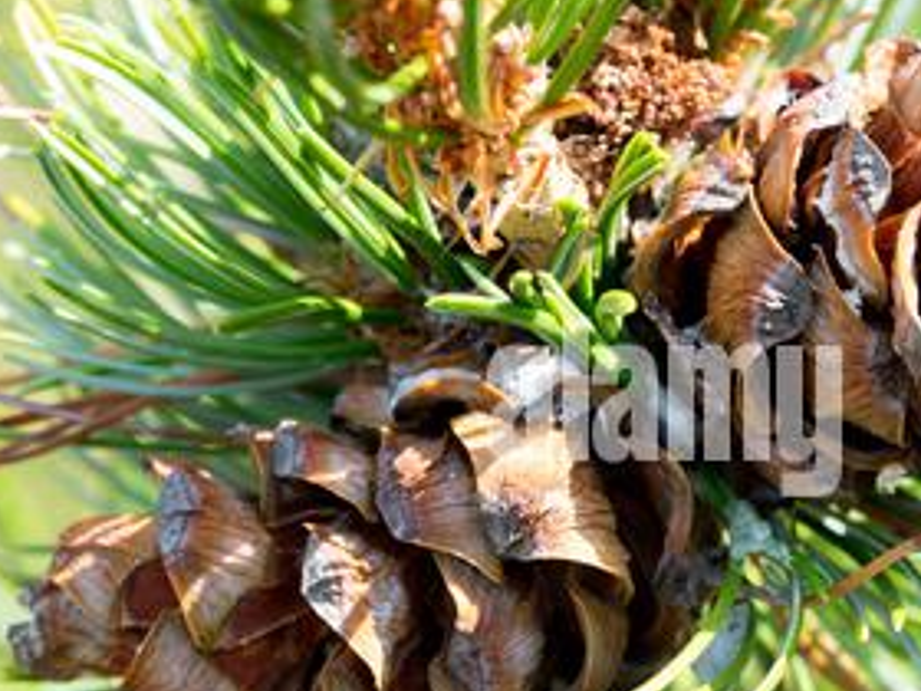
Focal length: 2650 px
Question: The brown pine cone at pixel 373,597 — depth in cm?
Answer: 25.8 cm.

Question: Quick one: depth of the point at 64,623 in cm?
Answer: 26.9 cm.

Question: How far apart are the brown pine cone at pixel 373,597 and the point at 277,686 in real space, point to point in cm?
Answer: 2.0 cm.

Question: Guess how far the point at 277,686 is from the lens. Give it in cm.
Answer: 27.1 cm.

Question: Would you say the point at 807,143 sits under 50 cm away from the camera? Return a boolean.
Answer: True

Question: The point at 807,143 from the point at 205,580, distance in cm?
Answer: 7.2 cm.

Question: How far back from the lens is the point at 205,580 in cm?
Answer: 25.9 cm.

